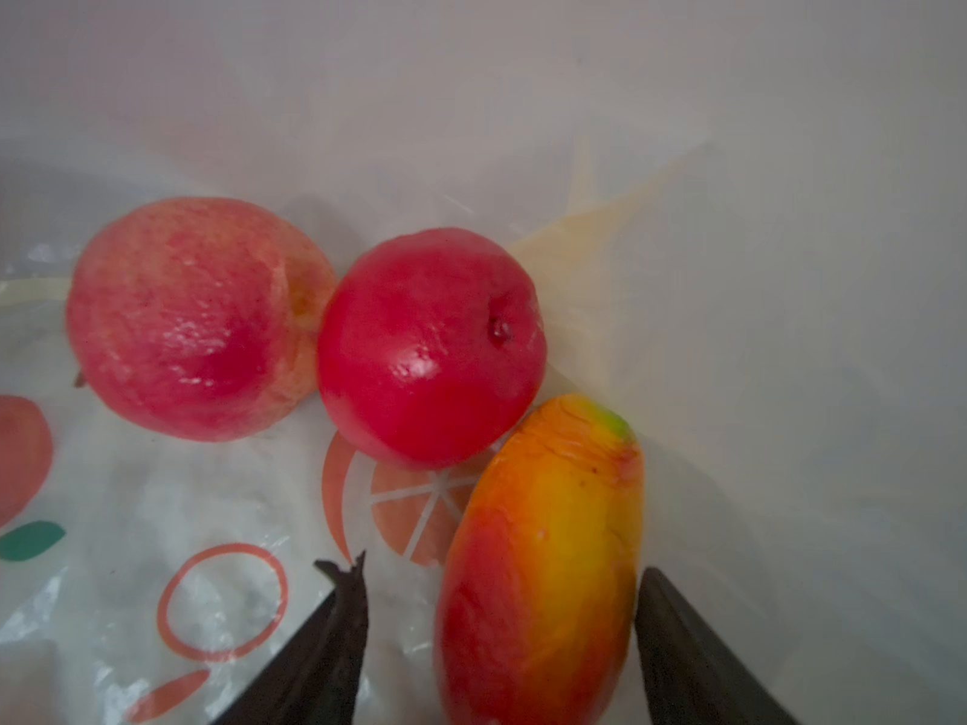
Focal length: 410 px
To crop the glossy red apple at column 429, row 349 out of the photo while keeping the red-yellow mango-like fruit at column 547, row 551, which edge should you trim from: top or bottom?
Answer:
top
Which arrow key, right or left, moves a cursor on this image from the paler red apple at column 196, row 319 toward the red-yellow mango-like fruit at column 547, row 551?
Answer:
right
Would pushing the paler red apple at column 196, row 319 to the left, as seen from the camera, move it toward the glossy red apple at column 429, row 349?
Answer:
no
